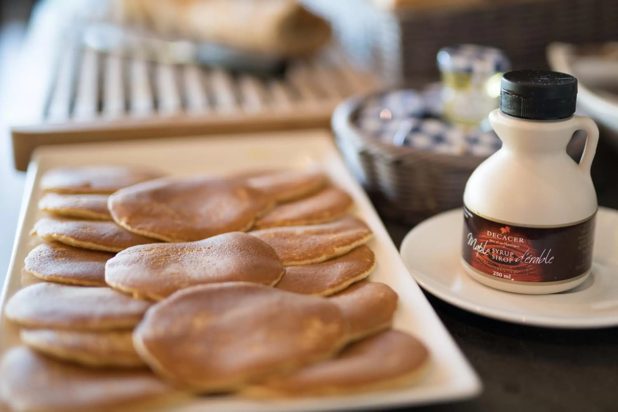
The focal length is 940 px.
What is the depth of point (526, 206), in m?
0.547
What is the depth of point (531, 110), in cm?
53.9
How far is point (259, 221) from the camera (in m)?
0.633
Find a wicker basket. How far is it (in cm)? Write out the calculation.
Pixel: (401, 170)
Edge pixels: (333, 129), (460, 204)
Span in the image = √((460 - 333)² + (204 - 129)²) = 147 px
Actual span ≈ 10.8 cm
Depth = focal length · actual span / span in the image = 940 · 10.8 / 147 = 69.1 cm
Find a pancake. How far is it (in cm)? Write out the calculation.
Pixel: (235, 334)
Edge pixels: (133, 343), (345, 325)
Span in the image = √((345 - 133)² + (343 - 325)²) = 213 px
Actual span ≈ 11.1 cm
Depth = focal length · actual span / span in the image = 940 · 11.1 / 213 = 49.0 cm
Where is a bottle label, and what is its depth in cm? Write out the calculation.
Pixel: (527, 249)
Edge pixels: (464, 246), (591, 254)
Span in the image = √((591 - 464)² + (254 - 246)²) = 127 px
Actual span ≈ 7.6 cm
Depth = focal length · actual span / span in the image = 940 · 7.6 / 127 = 56.3 cm
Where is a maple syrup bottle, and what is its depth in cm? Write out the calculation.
Pixel: (532, 192)
Edge pixels: (523, 292), (545, 71)
Span in the image = √((545 - 523)² + (292 - 71)²) = 222 px
Actual span ≈ 13.0 cm
Depth = focal length · actual span / span in the image = 940 · 13.0 / 222 = 55.0 cm
